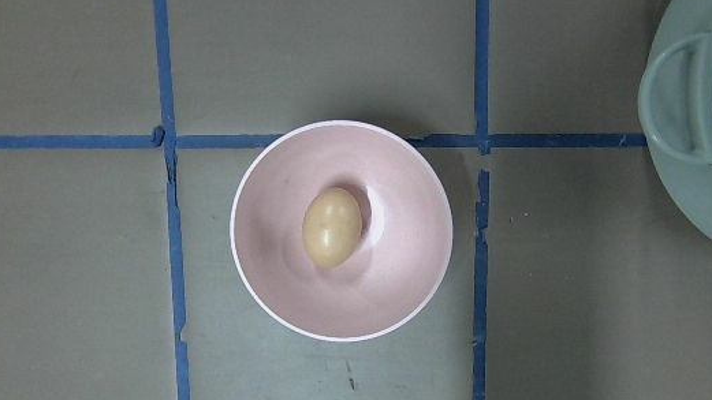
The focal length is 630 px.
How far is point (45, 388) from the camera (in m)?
0.518
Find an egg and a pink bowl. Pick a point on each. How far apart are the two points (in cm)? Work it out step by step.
Egg: pixel (332, 221), depth ≈ 44.5 cm
Pink bowl: pixel (356, 301), depth ≈ 46.6 cm
Difference in the image plane ≈ 5.9 cm
Depth difference = 46.6 − 44.5 = 2.1 cm
Total distance = √(difference in the image plane² + depth difference²) = √(5.9² + 2.1²) = 6.3 cm
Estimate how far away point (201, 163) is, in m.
0.484
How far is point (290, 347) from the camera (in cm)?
50.6
